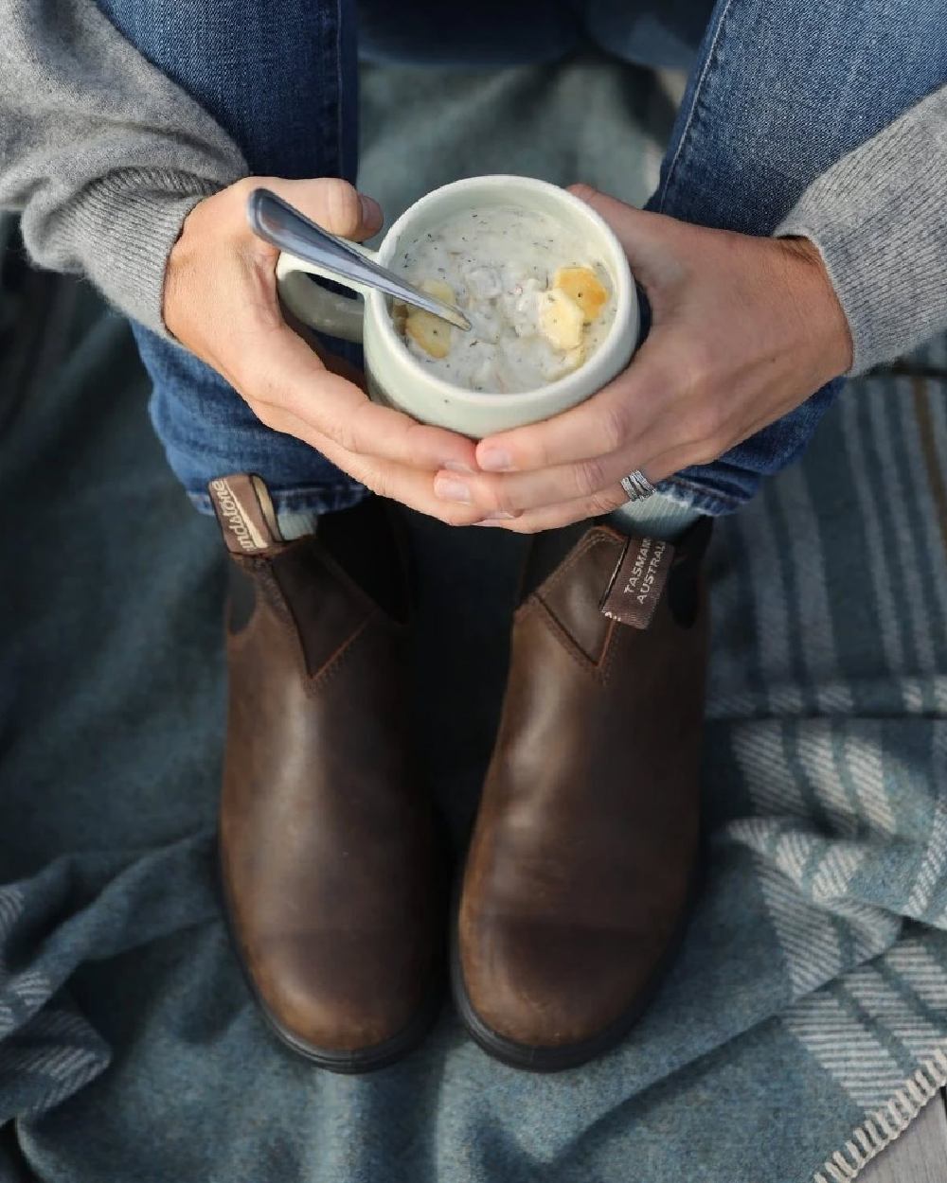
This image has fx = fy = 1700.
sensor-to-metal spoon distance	579 millimeters
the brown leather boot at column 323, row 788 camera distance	857 millimeters
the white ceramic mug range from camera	595 millimeters
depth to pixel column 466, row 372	606 millimeters
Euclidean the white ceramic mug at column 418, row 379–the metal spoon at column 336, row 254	52 millimeters
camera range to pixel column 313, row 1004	847 millimeters
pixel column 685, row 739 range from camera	886 millimeters
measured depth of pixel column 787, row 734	932 millimeters
